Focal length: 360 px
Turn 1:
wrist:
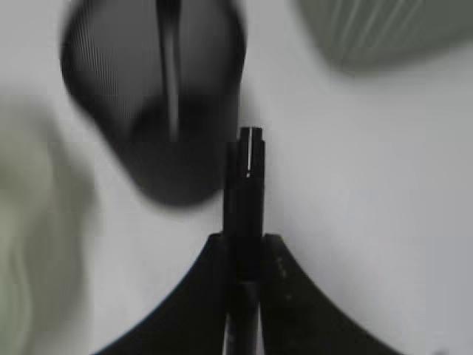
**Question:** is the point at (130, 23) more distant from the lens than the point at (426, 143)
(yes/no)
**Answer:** No.

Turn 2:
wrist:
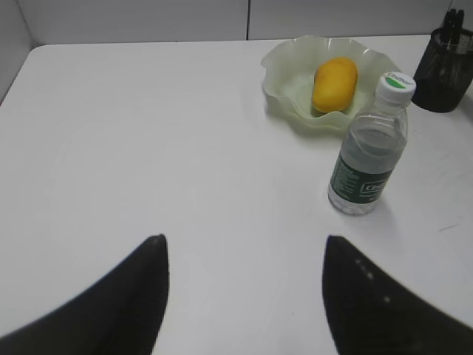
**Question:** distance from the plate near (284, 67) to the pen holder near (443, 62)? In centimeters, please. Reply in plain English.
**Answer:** Taking depth into account, the plate near (284, 67) and the pen holder near (443, 62) are 22.7 cm apart.

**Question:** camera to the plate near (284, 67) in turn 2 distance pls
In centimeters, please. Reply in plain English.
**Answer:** The depth at the plate near (284, 67) in turn 2 is 59.1 cm.

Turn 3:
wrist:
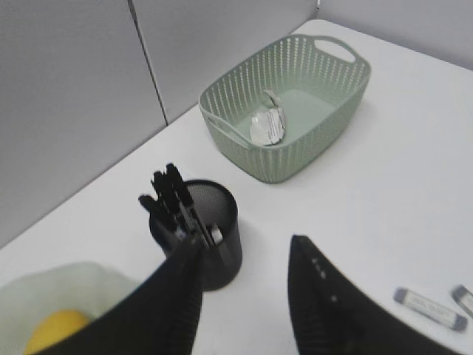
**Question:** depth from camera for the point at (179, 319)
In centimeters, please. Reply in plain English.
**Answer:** The point at (179, 319) sits 8.4 cm from the camera.

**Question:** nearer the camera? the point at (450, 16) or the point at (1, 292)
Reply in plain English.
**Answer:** Of the two, the point at (450, 16) and the point at (1, 292), the one nearest the camera is the point at (1, 292).

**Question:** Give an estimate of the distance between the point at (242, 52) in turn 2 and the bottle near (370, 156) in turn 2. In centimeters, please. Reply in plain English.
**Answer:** The point at (242, 52) in turn 2 and the bottle near (370, 156) in turn 2 are 39.1 cm apart.

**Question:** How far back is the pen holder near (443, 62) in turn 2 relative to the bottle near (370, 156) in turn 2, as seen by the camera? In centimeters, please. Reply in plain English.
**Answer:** Relative to the camera, the pen holder near (443, 62) in turn 2 is deeper than the bottle near (370, 156) in turn 2 by 16.1 cm.

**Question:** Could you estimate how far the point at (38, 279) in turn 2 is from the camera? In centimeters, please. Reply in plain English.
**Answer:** The point at (38, 279) in turn 2 is at a depth of 36.5 cm.

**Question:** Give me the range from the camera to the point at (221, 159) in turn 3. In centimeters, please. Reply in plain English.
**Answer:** Looking through the camera, the point at (221, 159) in turn 3 is about 50.1 cm away.

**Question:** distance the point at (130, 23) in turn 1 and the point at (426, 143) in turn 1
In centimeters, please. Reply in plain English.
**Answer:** The Euclidean distance from the point at (130, 23) in turn 1 to the point at (426, 143) in turn 1 measures 22.2 cm.

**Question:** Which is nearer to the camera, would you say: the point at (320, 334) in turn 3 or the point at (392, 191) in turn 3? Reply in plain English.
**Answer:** Comparing the point at (320, 334) in turn 3 with the point at (392, 191) in turn 3, the nearer to the camera is the point at (320, 334) in turn 3.

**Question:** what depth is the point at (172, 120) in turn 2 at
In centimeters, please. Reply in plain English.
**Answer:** Along the camera's viewing axis, the point at (172, 120) in turn 2 is 53.6 cm out.

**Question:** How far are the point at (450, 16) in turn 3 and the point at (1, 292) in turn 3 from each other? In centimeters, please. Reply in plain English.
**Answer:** The point at (1, 292) in turn 3 lies at a distance from the point at (450, 16) in turn 3 of about 68.2 cm.

